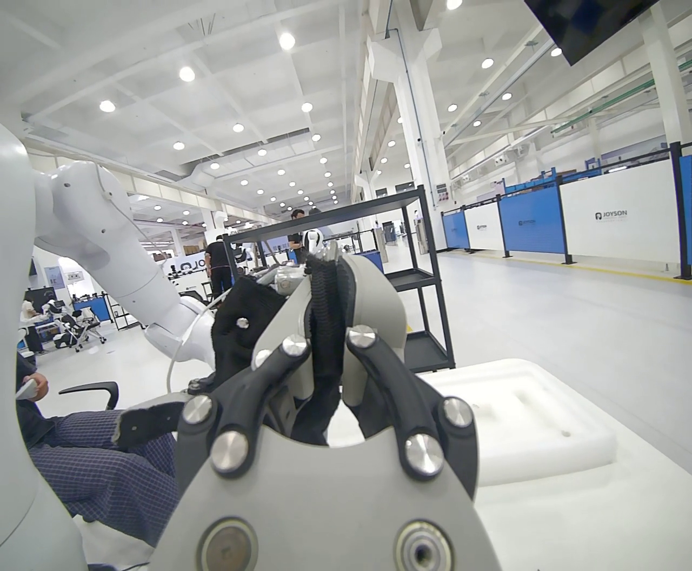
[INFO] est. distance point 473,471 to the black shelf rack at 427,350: 119 cm
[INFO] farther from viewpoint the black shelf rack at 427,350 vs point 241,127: Point 241,127
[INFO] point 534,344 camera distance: 153 cm
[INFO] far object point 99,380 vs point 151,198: Point 151,198
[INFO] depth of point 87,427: 77 cm
